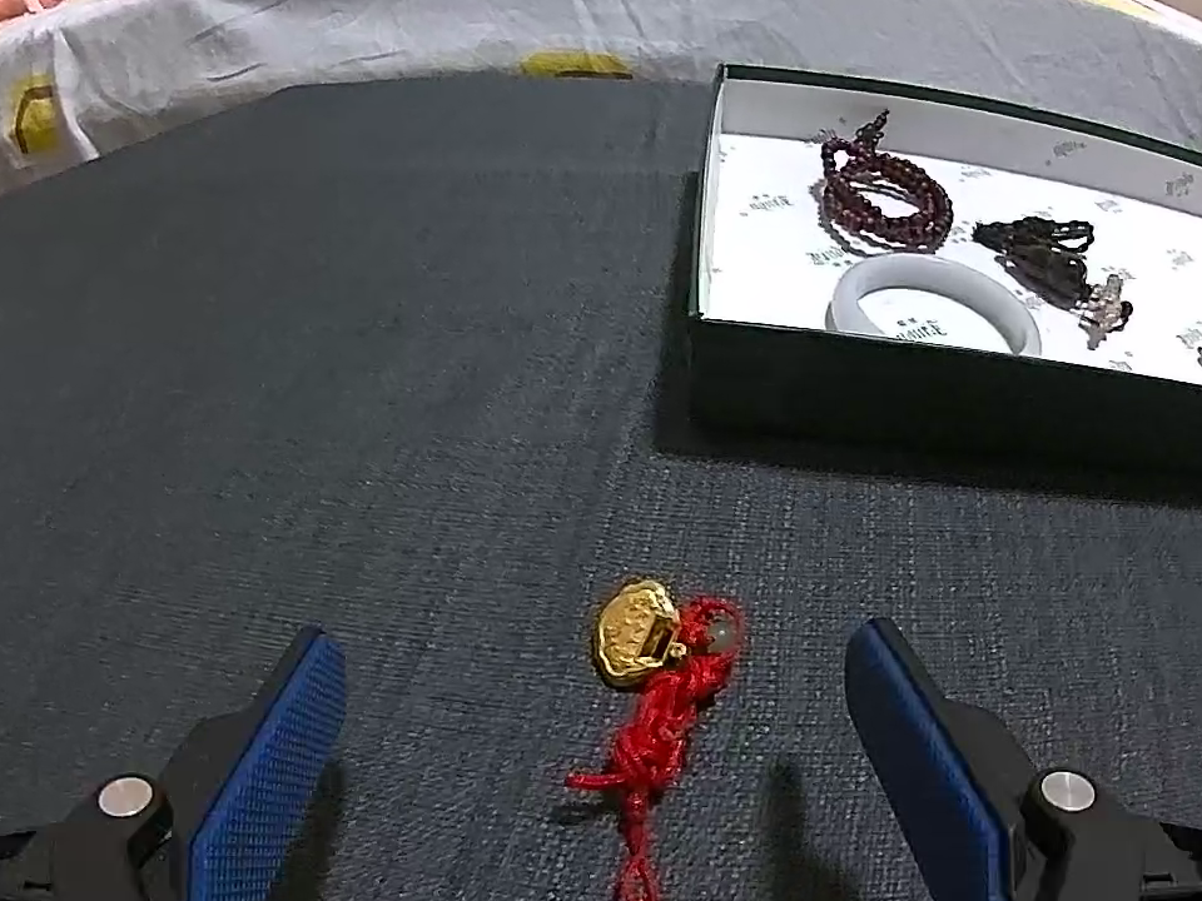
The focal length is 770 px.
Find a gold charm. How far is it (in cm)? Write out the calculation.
Location: (632, 638)
Edges: (594, 662), (675, 604)
Size in pixels = √((675 − 594)² + (662 − 604)²) = 100 px
Real size ≈ 2.0 cm
Depth = focal length × real size / size in pixels = 770 × 2.0 / 100 = 15.4 cm
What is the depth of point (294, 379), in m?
0.223
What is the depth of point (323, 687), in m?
0.107
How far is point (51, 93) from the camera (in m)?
0.561
